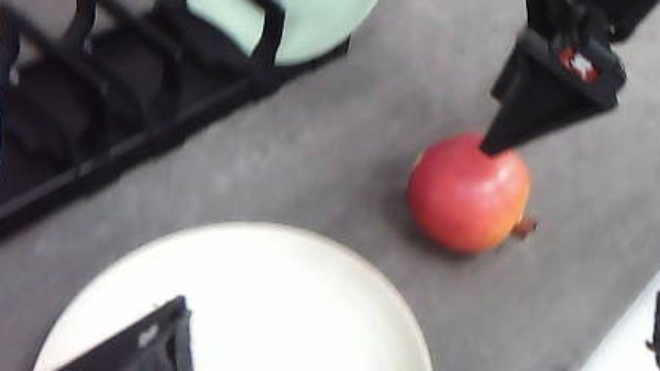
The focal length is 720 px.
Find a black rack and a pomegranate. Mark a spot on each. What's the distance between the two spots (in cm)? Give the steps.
Black rack: pixel (107, 99), depth ≈ 43.6 cm
Pomegranate: pixel (469, 195), depth ≈ 46.3 cm
Offset across the image ≈ 22.7 cm
Depth offset = 46.3 - 43.6 = 2.7 cm
Total distance = √(offset across the image² + depth offset²) = √(22.7² + 2.7²) = 22.9 cm
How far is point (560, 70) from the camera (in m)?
0.400
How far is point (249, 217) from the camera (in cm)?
48.7
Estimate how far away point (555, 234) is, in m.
0.539
